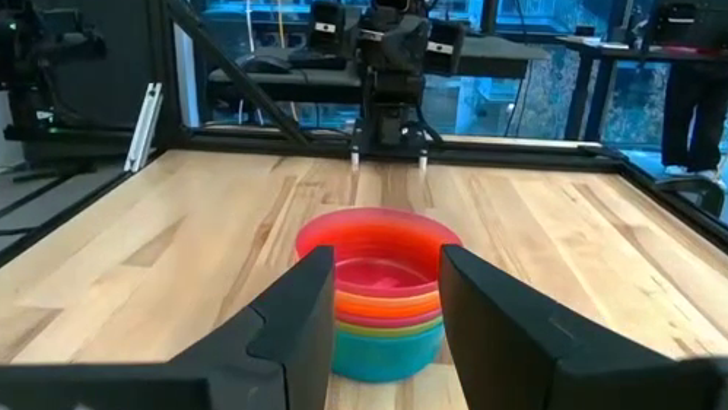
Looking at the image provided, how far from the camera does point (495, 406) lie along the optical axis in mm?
78

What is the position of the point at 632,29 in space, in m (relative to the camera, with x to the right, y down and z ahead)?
(1.309, -0.857, 2.300)

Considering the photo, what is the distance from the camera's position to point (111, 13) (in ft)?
3.178

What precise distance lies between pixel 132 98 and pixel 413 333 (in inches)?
35.83

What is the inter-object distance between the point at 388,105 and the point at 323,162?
13.8 cm

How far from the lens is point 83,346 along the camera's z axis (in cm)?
34.3

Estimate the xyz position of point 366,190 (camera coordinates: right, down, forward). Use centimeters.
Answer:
(0.3, -2.1, 65.3)

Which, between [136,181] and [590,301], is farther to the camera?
[136,181]

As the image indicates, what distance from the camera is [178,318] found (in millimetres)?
380

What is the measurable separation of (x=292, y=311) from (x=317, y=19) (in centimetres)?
55.9

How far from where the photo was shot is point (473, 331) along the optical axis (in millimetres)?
85

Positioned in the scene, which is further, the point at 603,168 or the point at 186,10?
the point at 603,168

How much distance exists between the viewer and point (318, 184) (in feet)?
2.192

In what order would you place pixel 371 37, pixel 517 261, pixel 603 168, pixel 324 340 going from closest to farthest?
pixel 324 340, pixel 517 261, pixel 371 37, pixel 603 168

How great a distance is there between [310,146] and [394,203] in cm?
22.3

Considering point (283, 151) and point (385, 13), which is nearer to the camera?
point (385, 13)

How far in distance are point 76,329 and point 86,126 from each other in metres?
0.599

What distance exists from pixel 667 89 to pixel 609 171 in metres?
2.943

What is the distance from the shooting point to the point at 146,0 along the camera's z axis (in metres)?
0.681

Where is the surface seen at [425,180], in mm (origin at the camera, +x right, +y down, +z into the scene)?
(90, -37, 701)

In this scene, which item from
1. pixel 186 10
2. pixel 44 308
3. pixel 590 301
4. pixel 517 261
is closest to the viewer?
pixel 44 308

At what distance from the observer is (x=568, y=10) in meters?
3.294

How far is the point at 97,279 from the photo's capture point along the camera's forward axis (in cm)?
42.1
